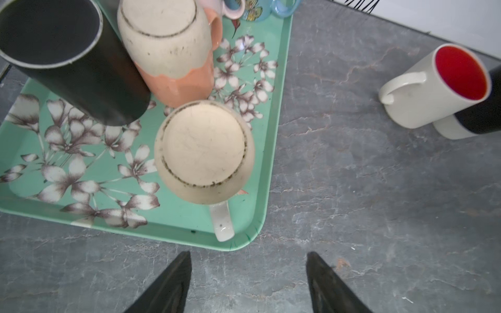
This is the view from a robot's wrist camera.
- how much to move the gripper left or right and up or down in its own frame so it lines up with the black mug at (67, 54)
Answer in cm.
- 13.9cm to the left and 9.5cm up
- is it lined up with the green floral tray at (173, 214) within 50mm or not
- nope
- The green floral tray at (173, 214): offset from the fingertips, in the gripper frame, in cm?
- 8.8cm to the left, 6.1cm down and 9.9cm forward
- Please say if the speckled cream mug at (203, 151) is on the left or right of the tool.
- left
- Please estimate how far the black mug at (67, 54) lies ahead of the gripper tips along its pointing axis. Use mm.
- 97mm
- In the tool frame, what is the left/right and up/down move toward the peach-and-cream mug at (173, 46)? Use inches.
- 2.6in to the left and 4.0in up
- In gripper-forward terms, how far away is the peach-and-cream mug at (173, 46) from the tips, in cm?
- 12.3cm
